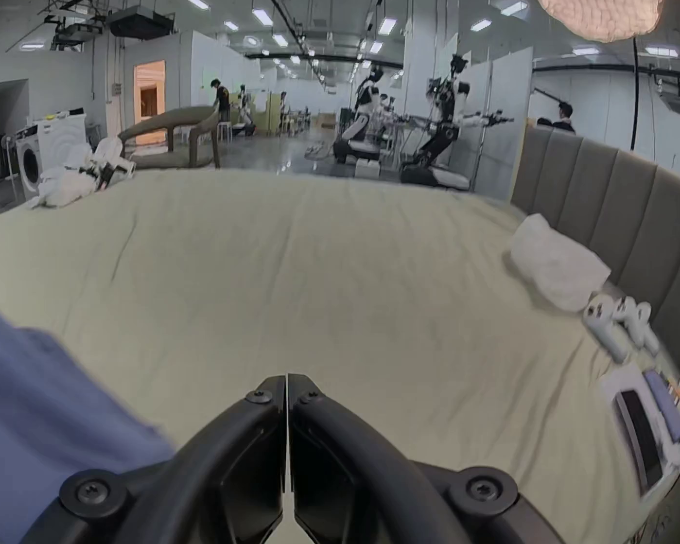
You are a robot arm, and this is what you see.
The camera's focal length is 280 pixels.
1. Give an estimate of the distance between the surface at (294, 123) and the surface at (217, 27). Round it.
Around 366 cm.
2. how far between the surface at (318, 51) and the surface at (284, 201)
Round it.
Around 778 cm.
3. From the camera's viewpoint, is the surface at (294, 123) closer in than the surface at (146, 330)? (yes/no)
No.
4. What is the direct line distance between the surface at (146, 330) and the surface at (122, 347)? Round it.
Around 4 cm.
5. Camera distance of the surface at (217, 27)? Round it.
Around 493 cm.
6. Check if the surface at (122, 347) is closer to camera than the surface at (113, 111). (yes/no)
Yes.
7. With the surface at (284, 201) as zero, what's the depth of the surface at (318, 51)? Round it.
Around 523 cm.
